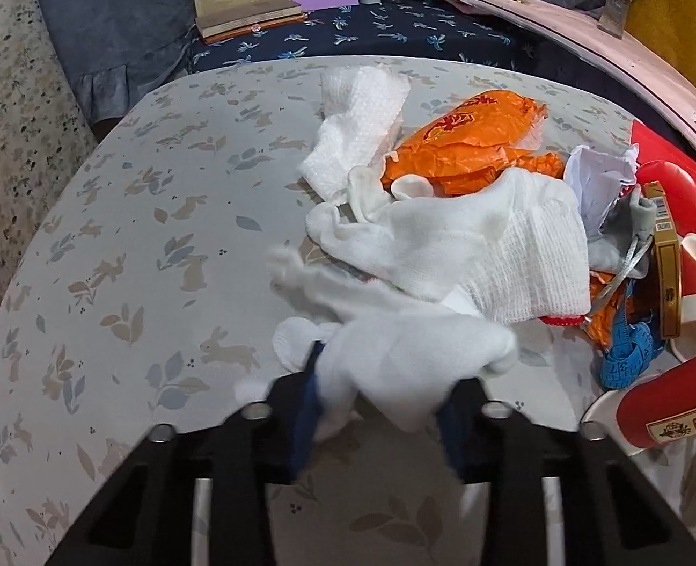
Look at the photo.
- The point at 400,70 — depth?
- Roughly 290mm from the viewpoint.
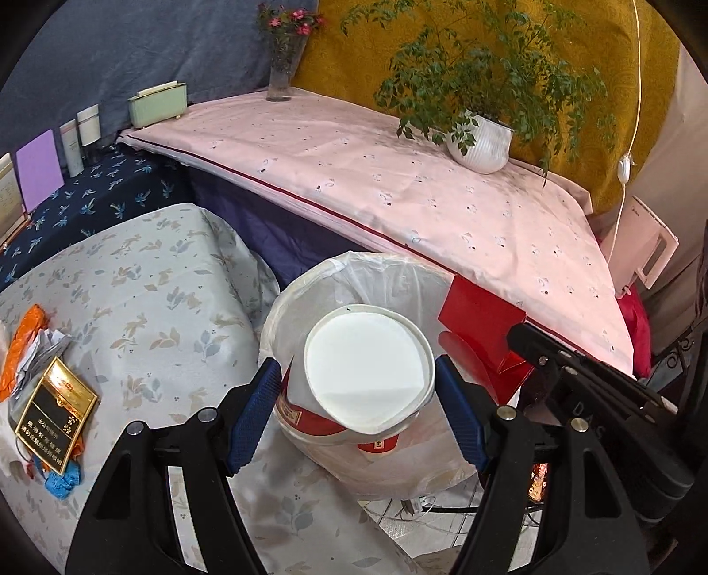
- The point at 313,399 — depth?
- Roughly 87mm from the viewpoint.
